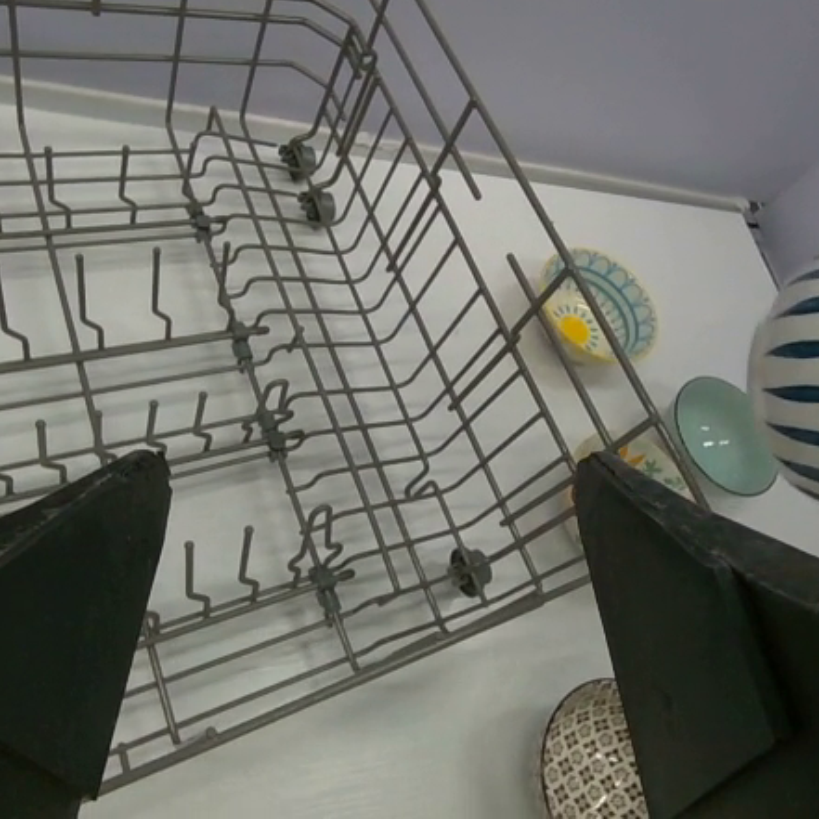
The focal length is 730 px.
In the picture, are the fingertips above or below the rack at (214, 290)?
below
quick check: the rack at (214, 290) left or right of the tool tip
left
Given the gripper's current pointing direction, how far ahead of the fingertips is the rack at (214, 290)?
31 centimeters
